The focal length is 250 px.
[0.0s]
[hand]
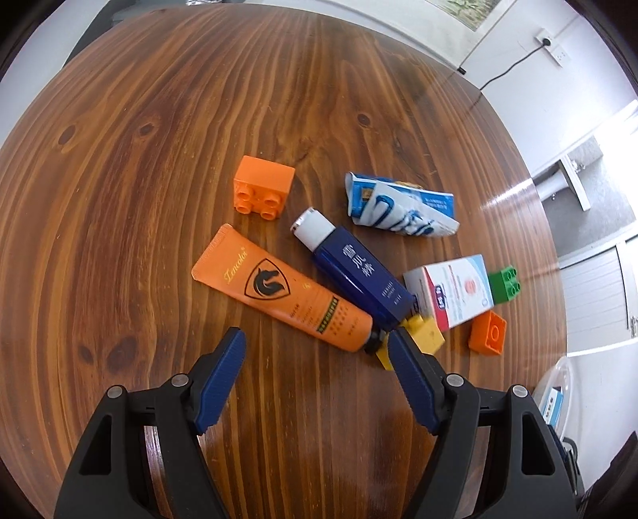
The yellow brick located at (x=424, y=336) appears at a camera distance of 12.1 centimetres.
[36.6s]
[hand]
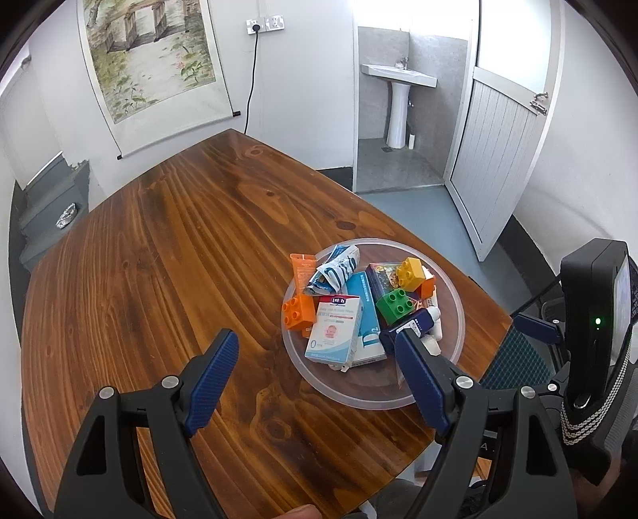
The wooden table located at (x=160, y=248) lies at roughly 40.4 centimetres from the camera.
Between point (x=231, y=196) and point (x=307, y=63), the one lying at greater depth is point (x=307, y=63).
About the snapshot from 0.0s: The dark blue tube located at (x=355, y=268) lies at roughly 12.5 centimetres from the camera.
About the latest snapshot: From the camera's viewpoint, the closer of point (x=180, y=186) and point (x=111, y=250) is point (x=111, y=250).
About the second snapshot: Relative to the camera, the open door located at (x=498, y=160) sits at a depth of 90.1 centimetres.
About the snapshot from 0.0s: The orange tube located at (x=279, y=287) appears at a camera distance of 11.5 centimetres.
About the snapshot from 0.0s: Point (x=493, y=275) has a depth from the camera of 17.0 centimetres.
